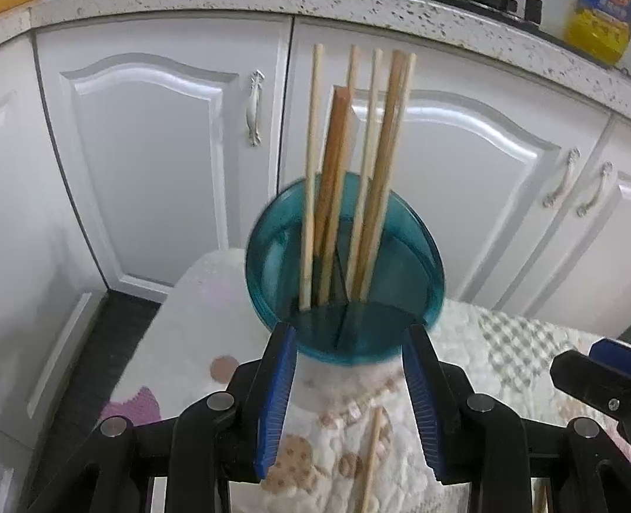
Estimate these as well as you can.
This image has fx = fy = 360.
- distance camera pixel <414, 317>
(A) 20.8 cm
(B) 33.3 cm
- A
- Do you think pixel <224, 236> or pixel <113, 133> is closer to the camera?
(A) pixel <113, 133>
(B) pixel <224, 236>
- A
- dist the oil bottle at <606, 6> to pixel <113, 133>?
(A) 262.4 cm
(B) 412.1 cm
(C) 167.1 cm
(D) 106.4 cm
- D
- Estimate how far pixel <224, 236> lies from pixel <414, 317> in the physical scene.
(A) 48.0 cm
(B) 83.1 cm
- A
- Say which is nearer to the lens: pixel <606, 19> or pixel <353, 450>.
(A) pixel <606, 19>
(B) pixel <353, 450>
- B
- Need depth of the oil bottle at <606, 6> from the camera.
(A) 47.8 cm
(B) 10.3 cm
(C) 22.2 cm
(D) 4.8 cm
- A
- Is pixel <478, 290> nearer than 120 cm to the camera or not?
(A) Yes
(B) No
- A
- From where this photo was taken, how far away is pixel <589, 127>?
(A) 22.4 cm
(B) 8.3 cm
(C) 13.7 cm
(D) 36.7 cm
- D
